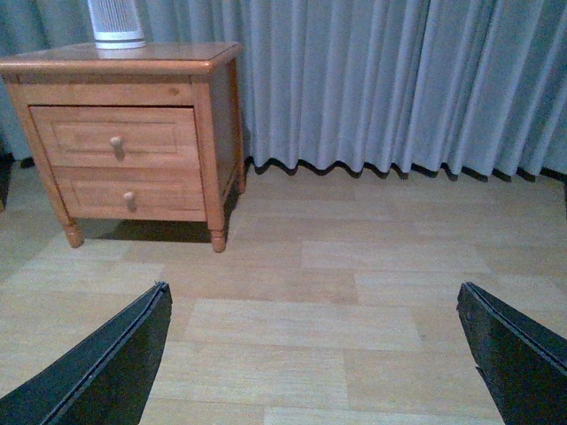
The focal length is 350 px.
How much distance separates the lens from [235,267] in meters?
0.945

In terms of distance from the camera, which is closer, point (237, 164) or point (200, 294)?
point (200, 294)

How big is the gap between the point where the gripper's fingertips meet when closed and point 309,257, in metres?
0.893

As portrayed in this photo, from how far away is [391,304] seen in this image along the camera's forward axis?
0.839 m

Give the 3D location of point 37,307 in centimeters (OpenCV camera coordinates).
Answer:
(-57.6, 21.3, 81.8)

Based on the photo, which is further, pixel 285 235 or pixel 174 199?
pixel 285 235

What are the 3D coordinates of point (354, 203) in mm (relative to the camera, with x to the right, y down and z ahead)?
(250, -48, 1242)

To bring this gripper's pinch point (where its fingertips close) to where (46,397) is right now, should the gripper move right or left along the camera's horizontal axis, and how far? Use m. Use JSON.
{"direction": "left", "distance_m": 0.049}

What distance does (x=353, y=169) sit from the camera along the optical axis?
133.4cm

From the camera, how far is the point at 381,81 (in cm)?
111.2

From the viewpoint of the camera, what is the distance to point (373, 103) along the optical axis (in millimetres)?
1151

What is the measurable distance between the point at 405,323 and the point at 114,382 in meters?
0.801

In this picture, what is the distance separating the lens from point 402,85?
109.6cm

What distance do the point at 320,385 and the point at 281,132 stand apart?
851 millimetres

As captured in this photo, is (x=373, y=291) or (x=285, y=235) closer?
(x=373, y=291)

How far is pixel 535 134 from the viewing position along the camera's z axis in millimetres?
1132

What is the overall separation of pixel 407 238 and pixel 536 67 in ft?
2.034

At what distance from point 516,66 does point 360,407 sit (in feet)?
3.348

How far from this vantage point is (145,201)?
2.882ft

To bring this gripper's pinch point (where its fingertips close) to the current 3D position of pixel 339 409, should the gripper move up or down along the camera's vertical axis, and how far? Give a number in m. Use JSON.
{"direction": "down", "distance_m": 0.314}

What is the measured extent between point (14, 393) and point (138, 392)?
2.6 centimetres

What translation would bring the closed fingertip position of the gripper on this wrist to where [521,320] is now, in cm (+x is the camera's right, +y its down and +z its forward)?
(4.7, 0.2, -1.9)

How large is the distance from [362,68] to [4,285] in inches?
45.91

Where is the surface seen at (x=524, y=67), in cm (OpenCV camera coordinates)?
(71.2, -44.1, 103.1)

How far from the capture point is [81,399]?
6.4 centimetres
